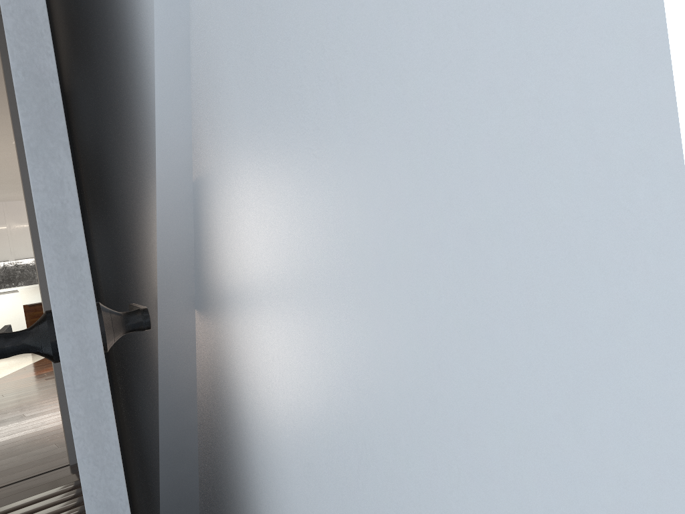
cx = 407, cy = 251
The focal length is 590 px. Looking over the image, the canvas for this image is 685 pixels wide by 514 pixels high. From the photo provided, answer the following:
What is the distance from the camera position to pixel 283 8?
42 cm

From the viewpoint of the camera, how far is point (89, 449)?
607mm

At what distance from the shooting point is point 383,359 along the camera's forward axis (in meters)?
0.37

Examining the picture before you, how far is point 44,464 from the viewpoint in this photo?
3.35m

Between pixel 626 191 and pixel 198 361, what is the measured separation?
0.86 metres

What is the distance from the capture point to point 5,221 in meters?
10.2

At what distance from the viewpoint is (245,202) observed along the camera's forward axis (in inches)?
22.7

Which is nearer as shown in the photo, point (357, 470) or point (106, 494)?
point (357, 470)

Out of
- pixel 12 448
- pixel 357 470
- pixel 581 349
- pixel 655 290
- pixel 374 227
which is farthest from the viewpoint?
pixel 12 448

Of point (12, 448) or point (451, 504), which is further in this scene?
point (12, 448)

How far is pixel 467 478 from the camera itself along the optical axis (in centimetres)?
30

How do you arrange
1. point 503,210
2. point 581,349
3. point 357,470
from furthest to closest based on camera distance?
point 357,470, point 503,210, point 581,349

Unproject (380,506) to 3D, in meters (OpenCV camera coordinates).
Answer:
(-0.02, 0.17, 0.40)

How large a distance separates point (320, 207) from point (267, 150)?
11 centimetres

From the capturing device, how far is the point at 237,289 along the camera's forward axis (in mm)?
654

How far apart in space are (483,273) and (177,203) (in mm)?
614

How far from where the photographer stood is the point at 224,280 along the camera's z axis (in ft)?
2.29

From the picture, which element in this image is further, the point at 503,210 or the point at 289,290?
the point at 289,290

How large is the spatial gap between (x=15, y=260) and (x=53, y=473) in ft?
28.8

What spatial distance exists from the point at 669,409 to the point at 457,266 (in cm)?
12

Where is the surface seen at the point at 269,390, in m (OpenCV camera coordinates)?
(-0.14, 0.14, 0.60)

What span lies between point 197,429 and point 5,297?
10850mm

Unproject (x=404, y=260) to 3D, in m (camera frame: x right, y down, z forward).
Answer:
(0.00, 0.01, 0.33)
